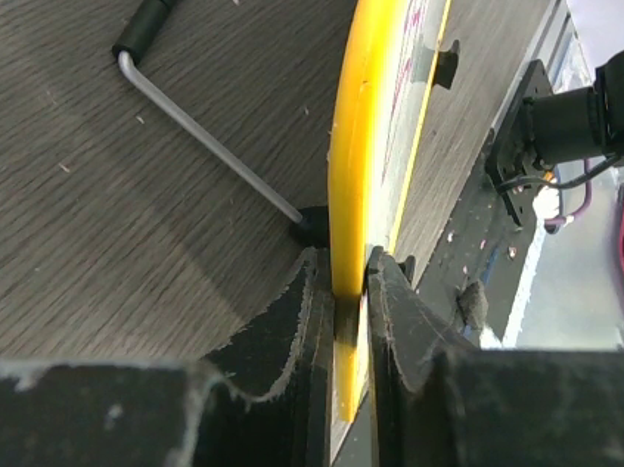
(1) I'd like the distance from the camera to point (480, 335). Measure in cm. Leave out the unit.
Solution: 39.6
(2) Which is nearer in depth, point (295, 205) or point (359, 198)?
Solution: point (359, 198)
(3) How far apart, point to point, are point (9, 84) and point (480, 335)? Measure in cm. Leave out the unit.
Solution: 32.0
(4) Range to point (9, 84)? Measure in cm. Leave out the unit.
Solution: 18.2
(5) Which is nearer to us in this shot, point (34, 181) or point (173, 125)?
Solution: point (34, 181)
